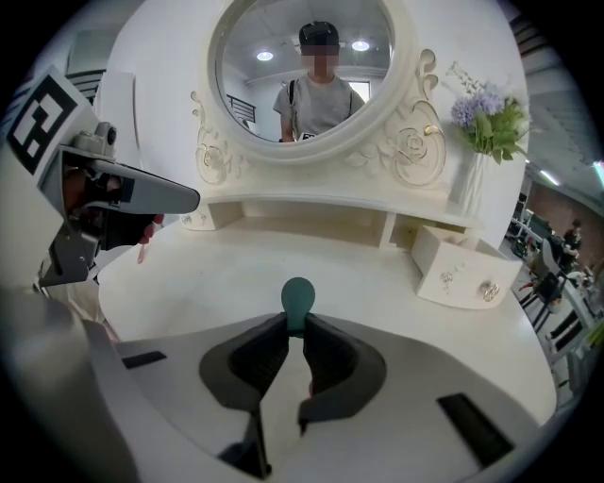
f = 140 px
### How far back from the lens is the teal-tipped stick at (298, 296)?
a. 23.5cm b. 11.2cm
b

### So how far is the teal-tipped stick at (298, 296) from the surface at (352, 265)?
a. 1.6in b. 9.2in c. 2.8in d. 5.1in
d

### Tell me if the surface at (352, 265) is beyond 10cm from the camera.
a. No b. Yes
b

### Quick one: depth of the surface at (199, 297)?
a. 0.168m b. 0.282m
a

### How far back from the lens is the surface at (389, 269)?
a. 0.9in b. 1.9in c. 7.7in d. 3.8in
c

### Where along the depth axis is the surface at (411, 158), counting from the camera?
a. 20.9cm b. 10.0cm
a

